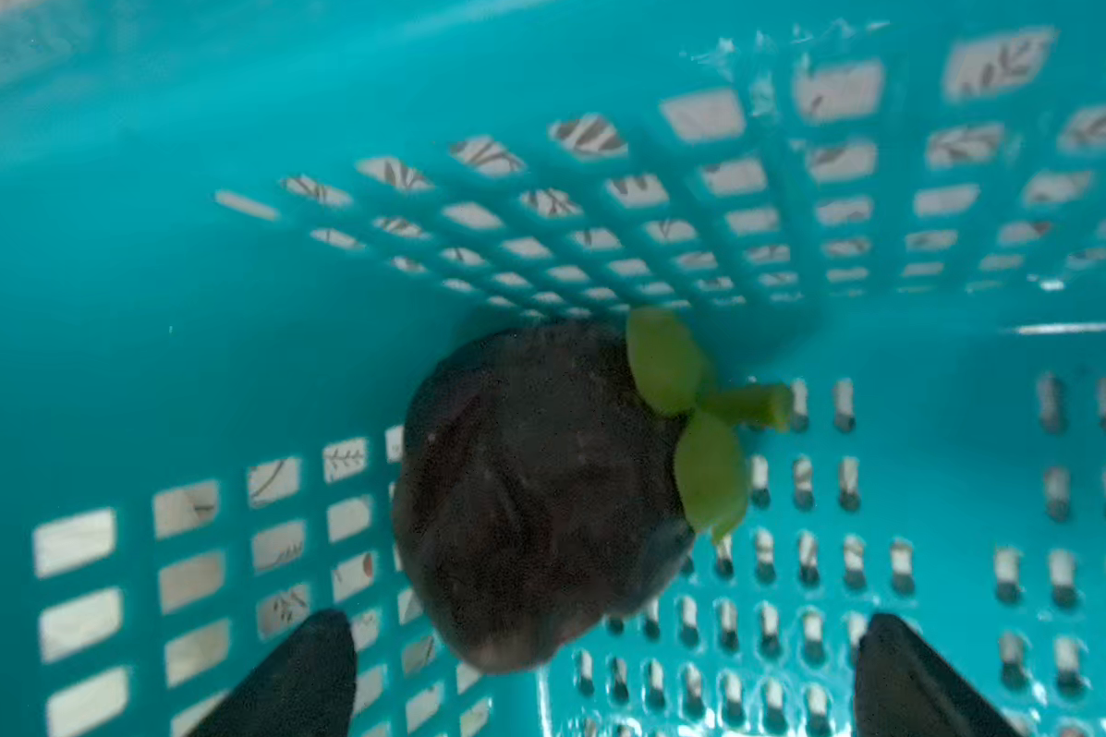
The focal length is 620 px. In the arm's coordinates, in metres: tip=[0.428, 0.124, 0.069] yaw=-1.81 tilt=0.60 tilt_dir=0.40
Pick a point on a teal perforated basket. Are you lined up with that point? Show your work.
Teal perforated basket: at (480, 17)
Where the gripper would land if it went straight down: (637, 618)
Gap right in the image ~ 0.011 m (as if seen from straight overhead; perspective puts the point's pixel left of the landing spot)
Gap up in the image ~ 0.070 m
Image right, in the arm's axes = (cos(yaw), sin(yaw)) = (cos(-1.81), sin(-1.81)) = (-0.237, -0.972)
Image up, in the arm's axes = (-sin(yaw), cos(yaw)) = (0.972, -0.237)
Move = gap right * image right + gap up * image up = 0.011 * (-0.237, -0.972) + 0.070 * (0.972, -0.237) = (0.065, -0.027) m
New position = tip + move = (0.428, 0.124) + (0.065, -0.027) = (0.493, 0.097) m
Distance to move = sqrt(0.065**2 + (-0.027)**2) = 0.070 m
Lined up (within 0.02 m)? 0.070 >= 0.02, so no
